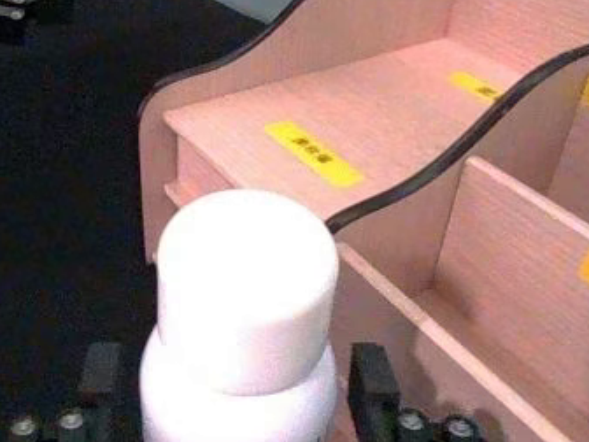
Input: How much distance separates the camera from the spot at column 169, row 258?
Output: Seen from the camera, the spot at column 169, row 258 lies at a depth of 130 millimeters.
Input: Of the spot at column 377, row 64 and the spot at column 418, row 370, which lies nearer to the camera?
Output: For the spot at column 377, row 64 versus the spot at column 418, row 370, closer to the camera is the spot at column 418, row 370.
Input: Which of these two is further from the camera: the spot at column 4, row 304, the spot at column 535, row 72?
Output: Of the spot at column 4, row 304 and the spot at column 535, row 72, the more distant from the viewpoint is the spot at column 4, row 304.
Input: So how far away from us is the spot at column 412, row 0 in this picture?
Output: The camera is separated from the spot at column 412, row 0 by 345 millimeters.
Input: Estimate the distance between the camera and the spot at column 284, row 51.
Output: Measured from the camera, the spot at column 284, row 51 is 313 millimeters away.
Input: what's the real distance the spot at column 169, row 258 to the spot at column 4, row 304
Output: The direct distance between the spot at column 169, row 258 and the spot at column 4, row 304 works out to 209 millimeters.
